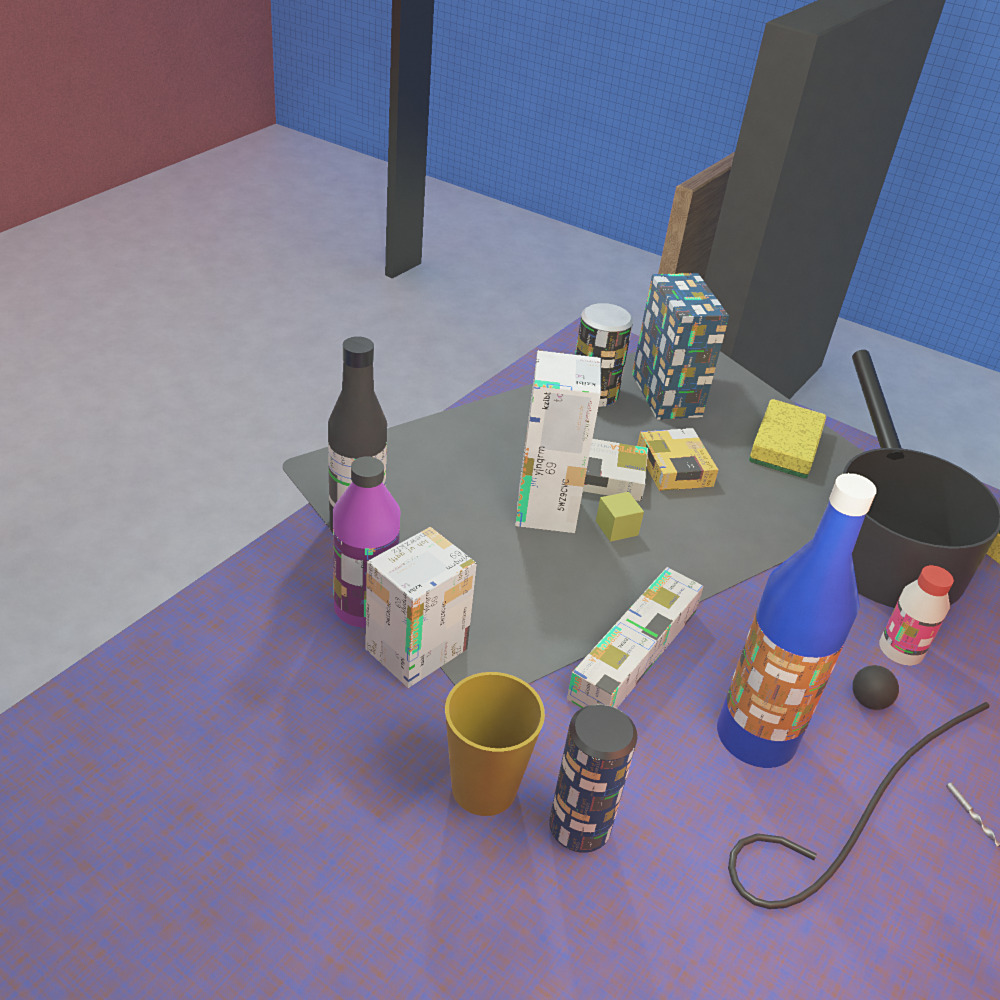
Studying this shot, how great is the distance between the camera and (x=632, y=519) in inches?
45.88

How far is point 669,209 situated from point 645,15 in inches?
25.10

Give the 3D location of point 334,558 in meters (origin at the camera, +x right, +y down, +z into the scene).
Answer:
(-0.159, 0.056, 1.009)

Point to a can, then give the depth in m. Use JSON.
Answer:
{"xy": [592, 777], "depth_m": 0.803}

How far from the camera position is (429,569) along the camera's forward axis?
3.096ft

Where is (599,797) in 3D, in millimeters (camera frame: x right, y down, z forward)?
(78, 232, 819)

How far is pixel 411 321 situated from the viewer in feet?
10.84

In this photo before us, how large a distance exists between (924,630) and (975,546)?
11.3cm

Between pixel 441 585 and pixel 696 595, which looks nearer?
pixel 441 585

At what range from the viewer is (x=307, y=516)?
1.16 metres

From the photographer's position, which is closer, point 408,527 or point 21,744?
point 21,744

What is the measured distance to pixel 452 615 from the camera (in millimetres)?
976

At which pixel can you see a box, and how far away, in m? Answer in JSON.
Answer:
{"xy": [558, 440], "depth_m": 1.100}

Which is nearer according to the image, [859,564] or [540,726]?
[540,726]

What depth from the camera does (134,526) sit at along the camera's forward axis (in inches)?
97.16

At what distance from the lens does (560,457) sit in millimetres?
1114

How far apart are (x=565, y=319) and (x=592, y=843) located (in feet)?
8.82

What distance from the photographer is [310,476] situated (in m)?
1.22

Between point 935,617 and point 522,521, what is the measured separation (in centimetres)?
43.7
